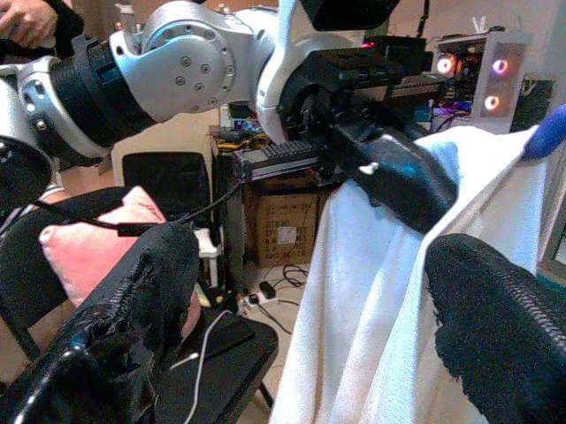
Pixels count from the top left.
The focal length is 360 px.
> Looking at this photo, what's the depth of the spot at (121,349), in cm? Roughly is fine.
Approximately 6 cm
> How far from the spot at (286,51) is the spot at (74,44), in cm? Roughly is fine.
Approximately 14 cm
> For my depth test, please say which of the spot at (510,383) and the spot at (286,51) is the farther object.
The spot at (286,51)
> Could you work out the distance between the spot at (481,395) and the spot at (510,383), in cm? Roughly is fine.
Approximately 1 cm
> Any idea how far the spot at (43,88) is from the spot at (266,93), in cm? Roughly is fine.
Approximately 14 cm
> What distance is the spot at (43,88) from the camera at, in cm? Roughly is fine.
Approximately 21 cm
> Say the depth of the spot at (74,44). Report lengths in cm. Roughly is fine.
Approximately 22 cm
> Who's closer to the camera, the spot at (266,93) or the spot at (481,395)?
The spot at (481,395)
